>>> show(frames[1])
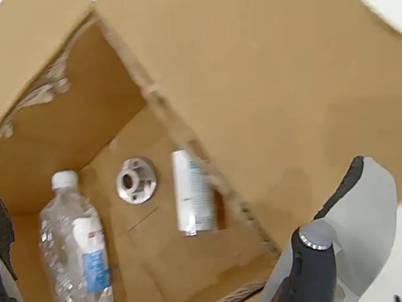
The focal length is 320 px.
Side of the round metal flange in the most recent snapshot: left.
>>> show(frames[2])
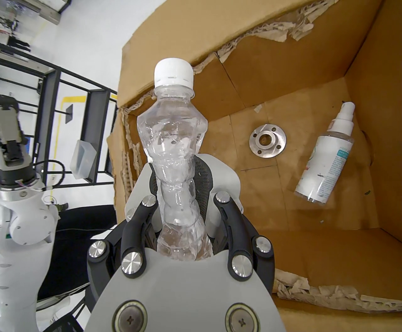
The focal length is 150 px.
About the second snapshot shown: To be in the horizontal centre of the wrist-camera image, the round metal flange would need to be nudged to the left.
